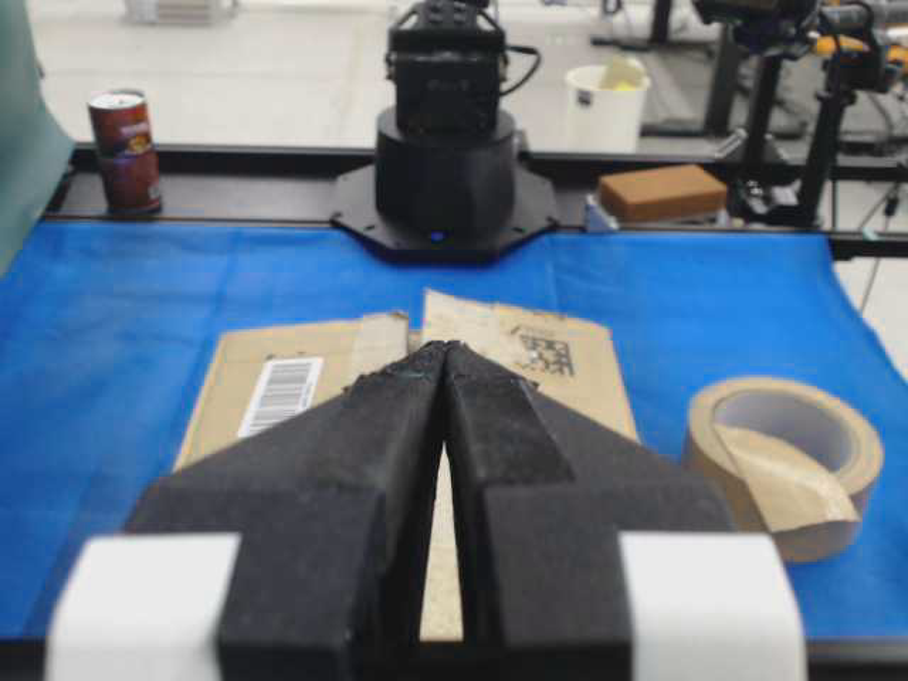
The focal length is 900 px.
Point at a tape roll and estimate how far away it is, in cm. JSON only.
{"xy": [786, 463], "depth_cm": 10.1}
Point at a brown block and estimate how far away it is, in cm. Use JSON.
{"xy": [661, 192], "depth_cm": 82.4}
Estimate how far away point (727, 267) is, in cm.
74.1
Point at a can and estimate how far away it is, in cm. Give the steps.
Location: (129, 149)
Opposite edges: (116, 91), (136, 214)
Span in pixels = sqrt((136 - 116)**2 + (214 - 91)**2) = 125 px
Real span ~ 11.4 cm
Depth = focal length * real span / span in pixels = 900 * 11.4 / 125 = 82.1 cm
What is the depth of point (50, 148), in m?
0.838
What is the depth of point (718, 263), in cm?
74.7
